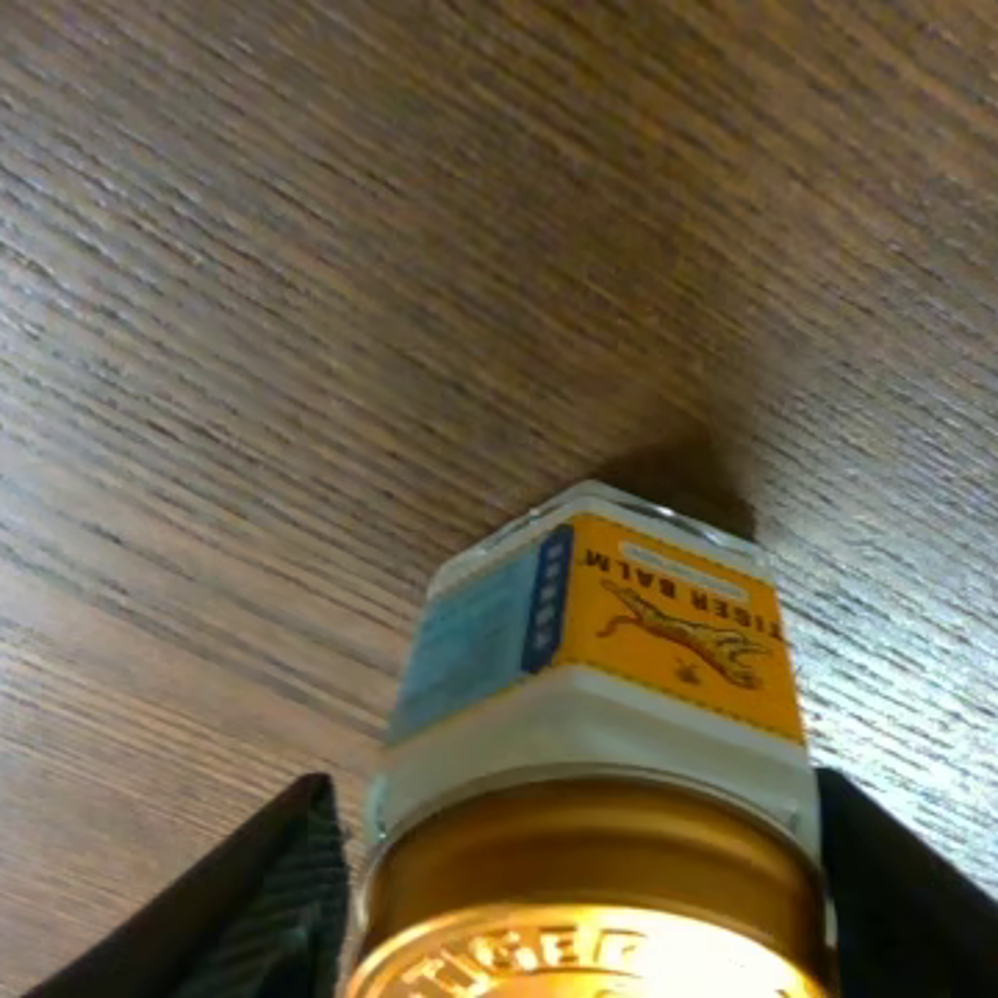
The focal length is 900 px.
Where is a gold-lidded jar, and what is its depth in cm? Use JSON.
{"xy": [589, 885], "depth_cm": 6.2}
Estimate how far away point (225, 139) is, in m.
0.085
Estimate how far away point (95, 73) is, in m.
0.083
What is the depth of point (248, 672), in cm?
12.2
